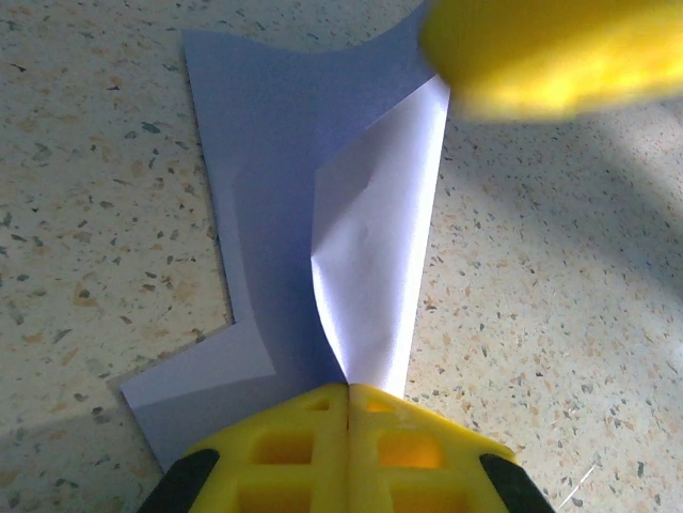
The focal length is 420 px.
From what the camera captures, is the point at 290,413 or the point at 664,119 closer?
the point at 290,413

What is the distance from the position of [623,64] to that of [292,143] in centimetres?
9.4

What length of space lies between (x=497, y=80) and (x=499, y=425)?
9.7 cm

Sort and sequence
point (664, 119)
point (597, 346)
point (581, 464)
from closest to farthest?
1. point (581, 464)
2. point (597, 346)
3. point (664, 119)

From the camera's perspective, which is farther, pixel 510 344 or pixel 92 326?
pixel 510 344

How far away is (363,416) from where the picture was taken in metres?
0.07

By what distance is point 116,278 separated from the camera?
94 mm

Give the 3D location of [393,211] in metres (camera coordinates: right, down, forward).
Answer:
(0.013, -0.012, 0.108)

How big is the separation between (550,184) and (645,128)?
149 millimetres

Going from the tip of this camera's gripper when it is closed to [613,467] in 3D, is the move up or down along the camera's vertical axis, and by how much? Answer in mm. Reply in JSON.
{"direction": "down", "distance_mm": 33}

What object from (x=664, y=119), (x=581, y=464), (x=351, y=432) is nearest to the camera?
(x=351, y=432)

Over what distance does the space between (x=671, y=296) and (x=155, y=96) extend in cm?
23.1

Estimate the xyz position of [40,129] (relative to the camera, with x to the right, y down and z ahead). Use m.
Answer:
(-0.075, -0.031, 0.102)

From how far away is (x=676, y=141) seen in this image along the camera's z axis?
0.29m

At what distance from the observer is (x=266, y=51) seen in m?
0.15

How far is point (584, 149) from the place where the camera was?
0.737 ft

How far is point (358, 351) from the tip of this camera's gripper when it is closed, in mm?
14

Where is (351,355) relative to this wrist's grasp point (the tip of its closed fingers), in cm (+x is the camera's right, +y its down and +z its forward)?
(0.1, -1.0, 0.8)

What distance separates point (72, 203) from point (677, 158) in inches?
13.64

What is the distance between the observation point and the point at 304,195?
0.13 metres

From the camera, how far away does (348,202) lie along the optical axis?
0.10 metres

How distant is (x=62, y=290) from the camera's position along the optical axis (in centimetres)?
8.8

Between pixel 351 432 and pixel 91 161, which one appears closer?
pixel 351 432

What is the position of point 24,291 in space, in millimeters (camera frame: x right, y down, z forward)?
(-66, 7, 85)

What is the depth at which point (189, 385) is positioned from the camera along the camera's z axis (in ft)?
0.29

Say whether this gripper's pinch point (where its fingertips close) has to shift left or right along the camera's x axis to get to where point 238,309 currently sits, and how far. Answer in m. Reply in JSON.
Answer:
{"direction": "left", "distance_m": 0.027}

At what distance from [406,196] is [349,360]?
45mm
